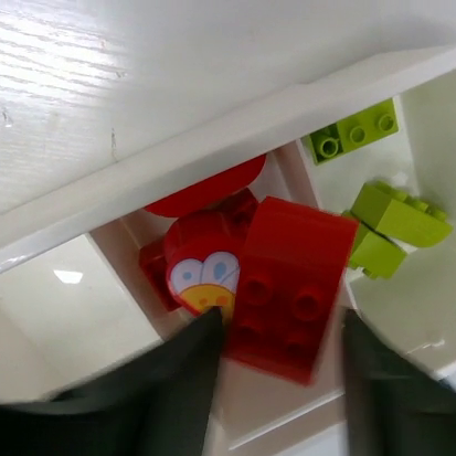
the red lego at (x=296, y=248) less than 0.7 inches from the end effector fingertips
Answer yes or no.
No.
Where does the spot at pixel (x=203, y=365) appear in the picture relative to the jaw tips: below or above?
Below.
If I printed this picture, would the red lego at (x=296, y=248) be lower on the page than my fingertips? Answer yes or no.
No.
